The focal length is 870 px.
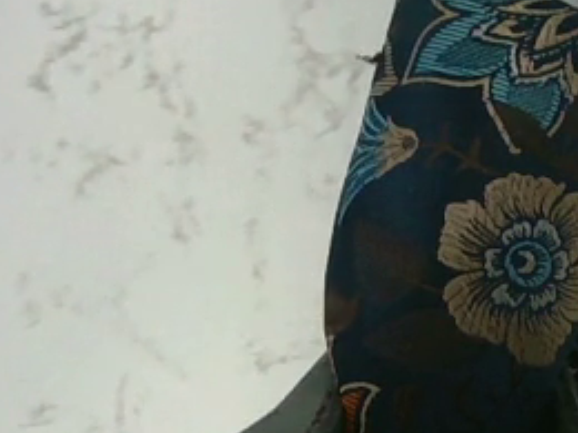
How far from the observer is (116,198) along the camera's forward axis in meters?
0.241

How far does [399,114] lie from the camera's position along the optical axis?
116 millimetres

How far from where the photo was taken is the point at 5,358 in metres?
0.270

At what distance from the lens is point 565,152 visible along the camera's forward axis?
0.364 feet

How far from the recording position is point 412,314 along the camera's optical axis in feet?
0.373

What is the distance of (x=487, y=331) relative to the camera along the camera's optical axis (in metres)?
0.113

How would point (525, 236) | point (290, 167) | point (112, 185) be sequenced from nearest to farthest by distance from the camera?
1. point (525, 236)
2. point (290, 167)
3. point (112, 185)

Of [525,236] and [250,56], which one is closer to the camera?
[525,236]

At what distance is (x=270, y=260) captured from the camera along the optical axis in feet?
0.727

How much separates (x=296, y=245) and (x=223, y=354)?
0.038 m

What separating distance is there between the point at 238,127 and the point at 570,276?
121mm

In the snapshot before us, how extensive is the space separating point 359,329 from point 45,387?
6.70 inches

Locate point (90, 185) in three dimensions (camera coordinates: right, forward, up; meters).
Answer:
(-0.051, 0.244, 0.008)

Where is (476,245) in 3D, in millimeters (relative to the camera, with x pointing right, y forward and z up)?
(25, 112, -4)

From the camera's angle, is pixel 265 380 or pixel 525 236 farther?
pixel 265 380

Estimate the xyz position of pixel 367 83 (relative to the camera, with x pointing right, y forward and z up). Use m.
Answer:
(0.018, 0.201, 0.030)

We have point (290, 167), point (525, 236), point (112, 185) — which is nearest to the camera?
point (525, 236)

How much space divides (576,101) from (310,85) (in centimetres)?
10.4

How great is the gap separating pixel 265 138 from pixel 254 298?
1.60 inches

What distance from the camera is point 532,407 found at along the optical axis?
0.378 ft

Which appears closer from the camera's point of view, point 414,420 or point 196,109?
point 414,420

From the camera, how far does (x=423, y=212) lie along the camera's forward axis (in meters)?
0.113
